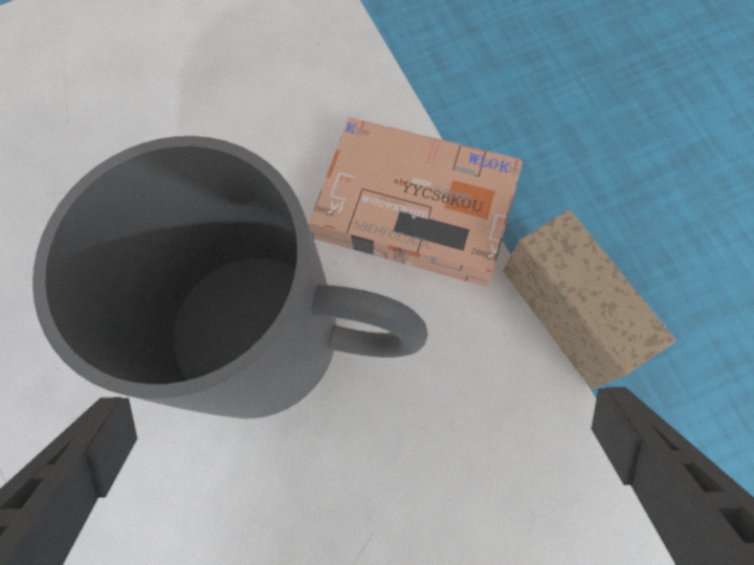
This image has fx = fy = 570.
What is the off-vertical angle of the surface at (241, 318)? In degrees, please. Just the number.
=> 90
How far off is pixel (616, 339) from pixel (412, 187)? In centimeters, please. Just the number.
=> 10.6
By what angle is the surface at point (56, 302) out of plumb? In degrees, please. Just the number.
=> 0
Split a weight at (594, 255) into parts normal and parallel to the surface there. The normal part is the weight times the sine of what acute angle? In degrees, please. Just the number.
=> 90
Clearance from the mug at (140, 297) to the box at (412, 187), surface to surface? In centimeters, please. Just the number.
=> 1.4
